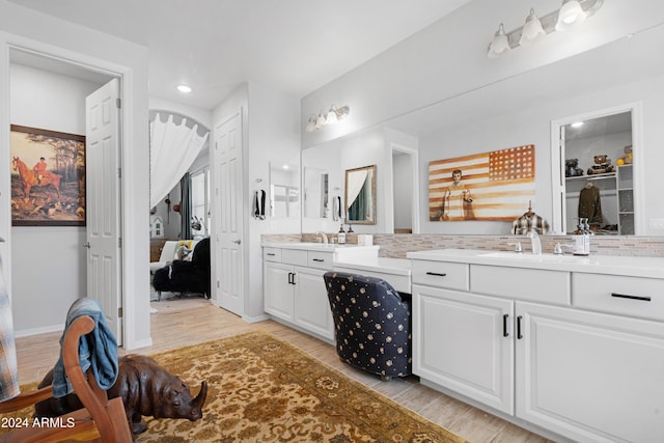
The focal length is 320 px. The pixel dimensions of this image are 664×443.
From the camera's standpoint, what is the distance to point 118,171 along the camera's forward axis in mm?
2865

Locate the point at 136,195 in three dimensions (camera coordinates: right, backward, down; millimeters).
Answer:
(-1755, -2883, -233)

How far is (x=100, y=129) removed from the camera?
3066 millimetres

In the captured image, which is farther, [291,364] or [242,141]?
[242,141]

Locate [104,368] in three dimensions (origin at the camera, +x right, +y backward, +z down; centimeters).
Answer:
(-75, -105, 48)

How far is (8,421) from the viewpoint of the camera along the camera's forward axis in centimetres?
167

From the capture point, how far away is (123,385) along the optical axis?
4.57 feet

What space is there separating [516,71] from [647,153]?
873mm

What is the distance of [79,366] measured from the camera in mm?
957

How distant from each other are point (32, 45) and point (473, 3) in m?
3.26

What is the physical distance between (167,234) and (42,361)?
5330 mm

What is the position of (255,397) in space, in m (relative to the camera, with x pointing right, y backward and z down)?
(-0.46, -1.93, 1.06)

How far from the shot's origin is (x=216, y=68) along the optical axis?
11.0 feet

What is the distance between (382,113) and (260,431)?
2.61m

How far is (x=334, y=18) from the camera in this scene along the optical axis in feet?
8.25

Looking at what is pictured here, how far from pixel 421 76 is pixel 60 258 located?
3975mm

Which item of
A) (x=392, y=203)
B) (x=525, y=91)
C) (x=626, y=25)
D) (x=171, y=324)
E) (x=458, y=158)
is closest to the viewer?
(x=626, y=25)

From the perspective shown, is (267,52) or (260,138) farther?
(260,138)

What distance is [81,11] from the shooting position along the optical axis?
2.45 m

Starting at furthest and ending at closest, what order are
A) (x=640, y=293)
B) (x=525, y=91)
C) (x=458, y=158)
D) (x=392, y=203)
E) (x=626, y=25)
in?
(x=392, y=203) → (x=458, y=158) → (x=525, y=91) → (x=626, y=25) → (x=640, y=293)

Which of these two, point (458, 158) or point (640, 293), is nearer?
point (640, 293)

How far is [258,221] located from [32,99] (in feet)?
8.43

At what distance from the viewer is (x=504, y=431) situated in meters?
1.62
